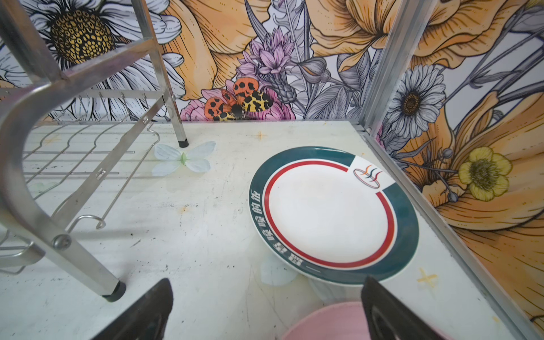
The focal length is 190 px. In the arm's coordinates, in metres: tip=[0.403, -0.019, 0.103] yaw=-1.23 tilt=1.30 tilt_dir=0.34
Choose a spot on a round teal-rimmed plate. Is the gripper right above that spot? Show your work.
Round teal-rimmed plate: at (332, 211)
Spot straight below the gripper: (266, 333)
Offset right in the picture ≈ 0.083 m
Offset up in the picture ≈ 0.118 m
Picture right, in the arm's axes = (cos(yaw), sin(yaw)) = (cos(-1.23), sin(-1.23)) = (0.334, -0.942)
Picture up, in the arm's axes = (-sin(yaw), cos(yaw)) = (0.942, 0.334)
Move = offset right × picture right + offset up × picture up = 0.083 × (0.334, -0.942) + 0.118 × (0.942, 0.334) = (0.139, -0.039) m
New position = tip + move = (0.403, -0.019) + (0.139, -0.039) = (0.542, -0.058) m
Length of the move = √(0.139² + (-0.039)²) = 0.144 m
Lined up (within 0.02 m)? 0.144 ≥ 0.02, so no
